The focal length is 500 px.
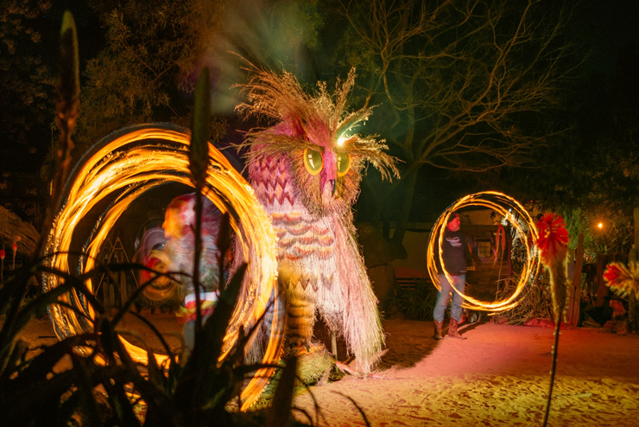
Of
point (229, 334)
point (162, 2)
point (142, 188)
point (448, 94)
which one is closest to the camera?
point (229, 334)

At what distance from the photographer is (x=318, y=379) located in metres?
5.18

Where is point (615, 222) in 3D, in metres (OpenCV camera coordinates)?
(8.13, 0.25, 13.81)

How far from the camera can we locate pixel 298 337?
4.88 meters

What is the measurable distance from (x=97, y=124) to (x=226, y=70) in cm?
276

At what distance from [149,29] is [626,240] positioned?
12761 millimetres

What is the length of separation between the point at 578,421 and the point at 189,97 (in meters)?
8.68

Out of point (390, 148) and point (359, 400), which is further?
point (390, 148)

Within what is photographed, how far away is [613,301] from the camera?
907 cm

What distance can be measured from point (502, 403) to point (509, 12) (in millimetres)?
9082

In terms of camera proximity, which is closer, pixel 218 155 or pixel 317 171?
pixel 218 155

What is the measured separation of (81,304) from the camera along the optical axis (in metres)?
3.48

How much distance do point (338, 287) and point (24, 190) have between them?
11.8m

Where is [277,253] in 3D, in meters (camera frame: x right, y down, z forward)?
(-0.40, 0.39, 4.82)

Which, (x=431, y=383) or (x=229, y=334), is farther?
(x=431, y=383)

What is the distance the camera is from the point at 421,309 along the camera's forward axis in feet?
34.5

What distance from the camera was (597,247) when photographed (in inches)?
616

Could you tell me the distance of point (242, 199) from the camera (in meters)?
4.44

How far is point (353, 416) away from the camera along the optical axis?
4363mm

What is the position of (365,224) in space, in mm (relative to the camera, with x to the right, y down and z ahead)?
(1085, 253, 11789)

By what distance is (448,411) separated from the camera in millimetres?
4516

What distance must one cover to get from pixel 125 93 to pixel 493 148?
7.92 m

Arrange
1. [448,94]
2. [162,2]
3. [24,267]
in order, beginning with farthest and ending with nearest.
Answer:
1. [448,94]
2. [162,2]
3. [24,267]
